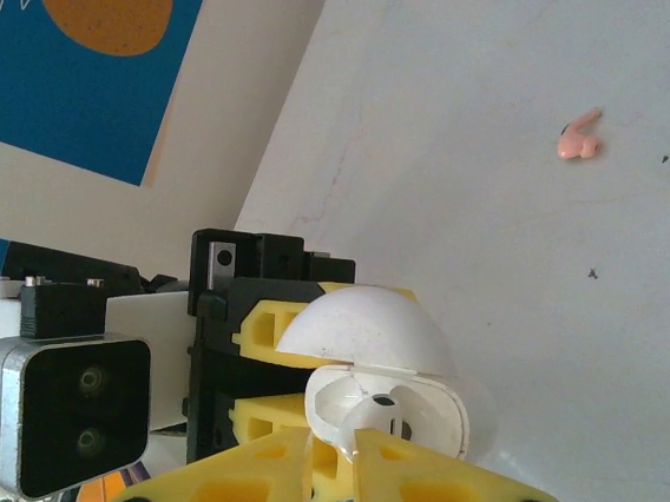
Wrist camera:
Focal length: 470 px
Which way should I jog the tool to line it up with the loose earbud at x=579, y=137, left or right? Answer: To grasp the loose earbud at x=579, y=137, the jaws have to slide right.
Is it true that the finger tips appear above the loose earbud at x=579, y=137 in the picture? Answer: No.
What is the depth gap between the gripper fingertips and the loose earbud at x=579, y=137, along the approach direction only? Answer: The along-axis distance from the fingertips to the loose earbud at x=579, y=137 works out to 8.3in.
